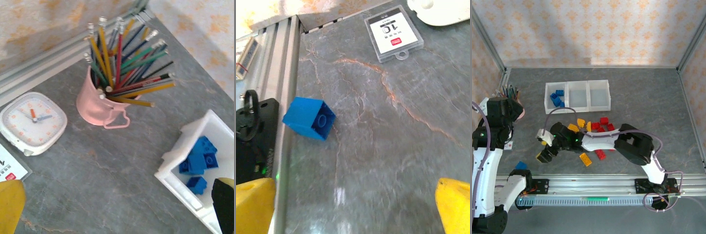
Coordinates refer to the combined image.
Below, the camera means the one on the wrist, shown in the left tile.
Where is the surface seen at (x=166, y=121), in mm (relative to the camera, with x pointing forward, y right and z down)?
(457, 116, 11)

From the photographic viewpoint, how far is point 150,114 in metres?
0.447

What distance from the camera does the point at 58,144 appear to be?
348mm

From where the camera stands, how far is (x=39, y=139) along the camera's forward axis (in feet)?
0.994

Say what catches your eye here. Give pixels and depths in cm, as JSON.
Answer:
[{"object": "white clock", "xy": [31, 122], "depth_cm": 31.2}, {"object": "bin", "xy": [214, 124], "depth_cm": 42.0}]

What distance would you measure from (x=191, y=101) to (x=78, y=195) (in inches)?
14.30

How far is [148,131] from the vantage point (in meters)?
0.429

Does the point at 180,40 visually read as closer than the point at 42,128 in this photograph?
No

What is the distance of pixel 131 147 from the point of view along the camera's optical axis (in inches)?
15.75

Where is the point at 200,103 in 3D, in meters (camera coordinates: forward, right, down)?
(0.521, 0.226, -0.038)

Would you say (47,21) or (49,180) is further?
(47,21)

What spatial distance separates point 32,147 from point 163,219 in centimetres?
27.9

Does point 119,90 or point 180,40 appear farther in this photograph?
point 180,40

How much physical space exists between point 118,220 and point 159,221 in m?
0.084

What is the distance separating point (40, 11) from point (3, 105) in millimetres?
181

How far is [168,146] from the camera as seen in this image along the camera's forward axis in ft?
1.427

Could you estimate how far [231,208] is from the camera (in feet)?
0.256

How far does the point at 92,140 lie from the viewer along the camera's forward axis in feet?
1.230
